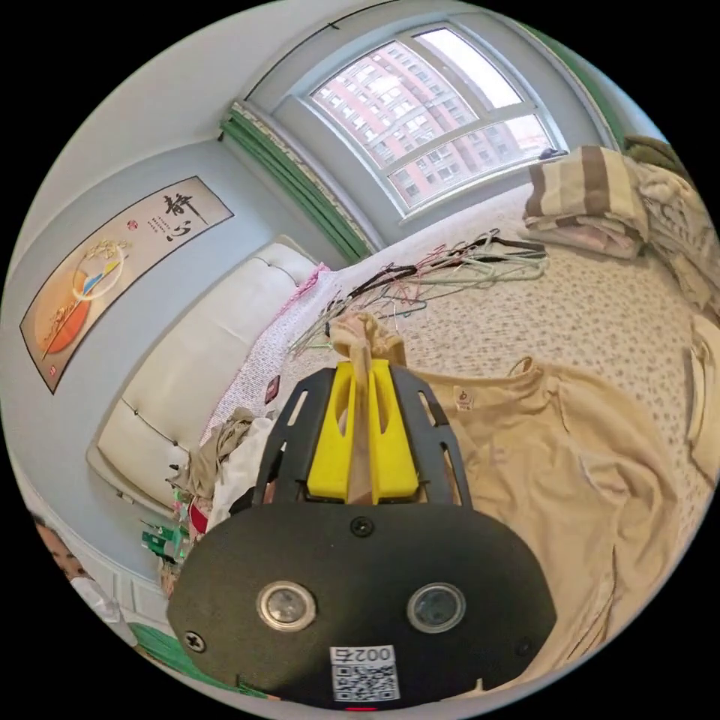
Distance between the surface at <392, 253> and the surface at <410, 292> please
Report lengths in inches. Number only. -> 26.9
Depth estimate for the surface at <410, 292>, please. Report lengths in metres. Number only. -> 0.822
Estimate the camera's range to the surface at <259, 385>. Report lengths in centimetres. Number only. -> 114.9
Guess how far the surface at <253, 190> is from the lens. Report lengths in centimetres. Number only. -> 171.2
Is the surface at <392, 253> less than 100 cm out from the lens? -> no
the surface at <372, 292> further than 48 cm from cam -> yes
